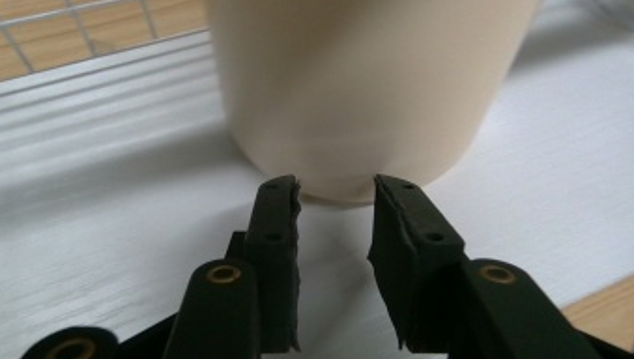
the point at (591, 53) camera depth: 0.168 m
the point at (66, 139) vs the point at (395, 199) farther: The point at (66, 139)
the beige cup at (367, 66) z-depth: 0.074 m
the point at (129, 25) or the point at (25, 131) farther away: The point at (129, 25)
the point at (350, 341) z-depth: 0.095 m
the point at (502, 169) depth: 0.126 m
